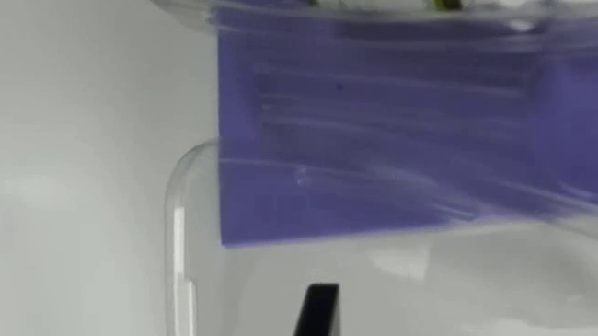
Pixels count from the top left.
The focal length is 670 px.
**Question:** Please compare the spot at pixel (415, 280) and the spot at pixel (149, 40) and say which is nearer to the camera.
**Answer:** spot at pixel (415, 280)

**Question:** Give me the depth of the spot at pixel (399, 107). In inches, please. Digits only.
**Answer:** 8.6

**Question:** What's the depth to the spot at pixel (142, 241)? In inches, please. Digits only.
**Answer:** 11.7

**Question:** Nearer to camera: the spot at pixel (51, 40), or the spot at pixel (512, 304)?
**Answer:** spot at pixel (512, 304)

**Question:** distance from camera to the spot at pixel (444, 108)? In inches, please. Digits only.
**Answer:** 8.1

